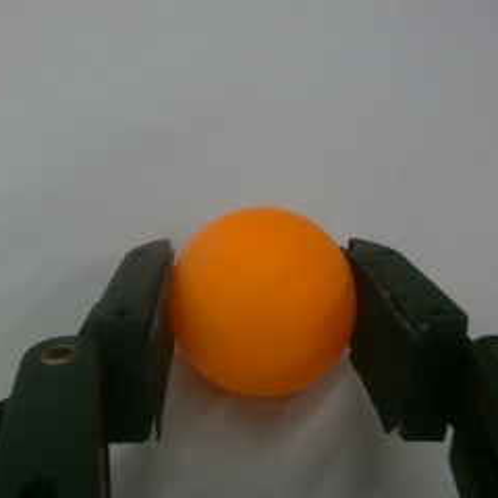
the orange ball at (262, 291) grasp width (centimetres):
3.3
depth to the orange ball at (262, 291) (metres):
0.070
